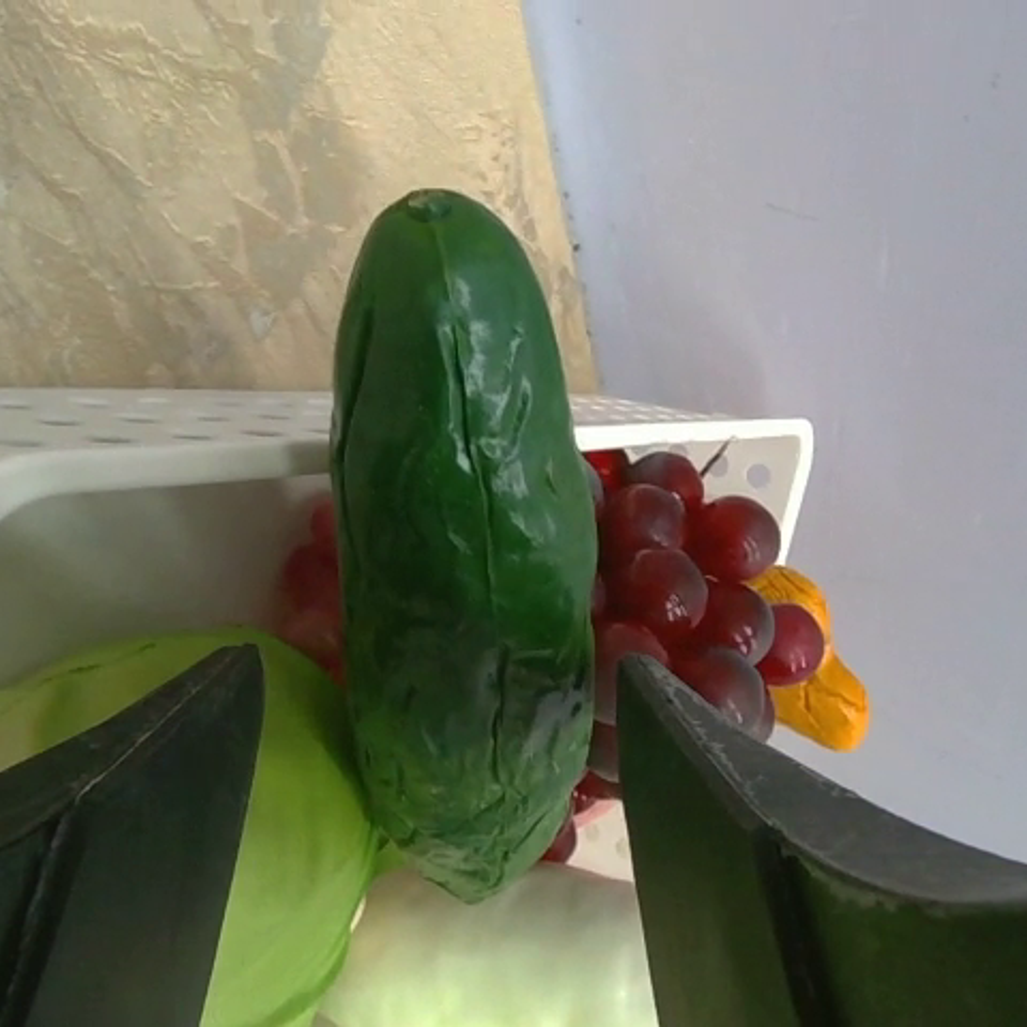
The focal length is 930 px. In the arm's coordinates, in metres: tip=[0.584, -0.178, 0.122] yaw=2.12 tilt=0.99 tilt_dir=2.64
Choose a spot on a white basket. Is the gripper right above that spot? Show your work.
White basket: pixel (133, 512)
Going straight down, the gripper lands at: (437, 669)
Offset right in the picture ≈ 0.008 m (as if seen from straight overhead; perspective puts the point's pixel left of the landing spot)
Offset up in the picture ≈ 0.000 m
Picture right, in the arm's axes = (cos(yaw), sin(yaw)) = (cos(2.12), sin(2.12)) = (-0.522, 0.853)
Picture up, in the arm's axes = (-sin(yaw), cos(yaw)) = (-0.853, -0.522)
Move = offset right × picture right + offset up × picture up = 0.008 × (-0.522, 0.853) + 0.000 × (-0.853, -0.522) = (-0.004, 0.007) m
New position = tip + move = (0.584, -0.178) + (-0.004, 0.007) = (0.580, -0.171) m
Distance to move = √((-0.004)² + 0.007²) = 0.008 m
Lined up (within 0.02 m)? 0.008 < 0.02, so yes
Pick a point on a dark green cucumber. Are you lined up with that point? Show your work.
Dark green cucumber: pixel (467, 525)
Going straight down, the gripper lands at: (437, 669)
Offset right in the picture ≈ -0.012 m (as if seen from straight overhead; perspective puts the point's pixel right of the landing spot)
Offset up in the picture ≈ 0.033 m
Picture right, in the arm's axes = (cos(yaw), sin(yaw)) = (cos(2.12), sin(2.12)) = (-0.522, 0.853)
Picture up, in the arm's axes = (-sin(yaw), cos(yaw)) = (-0.853, -0.522)
Move = offset right × picture right + offset up × picture up = -0.012 × (-0.522, 0.853) + 0.033 × (-0.853, -0.522) = (-0.022, -0.027) m
New position = tip + move = (0.584, -0.178) + (-0.022, -0.027) = (0.562, -0.205) m
Distance to move = √((-0.022)² + (-0.027)²) = 0.035 m
Lined up (within 0.02 m)? 0.035 ≥ 0.02, so no
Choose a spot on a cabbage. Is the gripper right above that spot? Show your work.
Cabbage: pixel (309, 846)
Going straight down, the gripper lands at: (437, 669)
Offset right in the picture ≈ -0.013 m
Offset up in the picture ≈ -0.039 m
Picture right, in the arm's axes = (cos(yaw), sin(yaw)) = (cos(2.12), sin(2.12)) = (-0.522, 0.853)
Picture up, in the arm's axes = (-sin(yaw), cos(yaw)) = (-0.853, -0.522)
Move = offset right × picture right + offset up × picture up = -0.013 × (-0.522, 0.853) + (-0.039) × (-0.853, -0.522) = (0.040, 0.009) m
New position = tip + move = (0.584, -0.178) + (0.040, 0.009) = (0.624, -0.169) m
Distance to move = √(0.040² + 0.009²) = 0.041 m
Lined up (within 0.02 m)? 0.041 ≥ 0.02, so no
